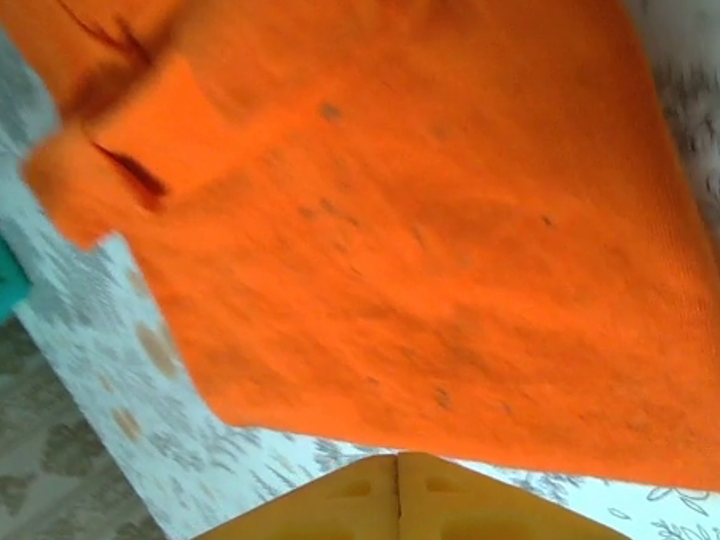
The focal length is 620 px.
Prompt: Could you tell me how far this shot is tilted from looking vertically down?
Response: 56 deg

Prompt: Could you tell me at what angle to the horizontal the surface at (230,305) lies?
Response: 4 deg

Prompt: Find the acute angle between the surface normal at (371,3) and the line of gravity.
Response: 29 deg

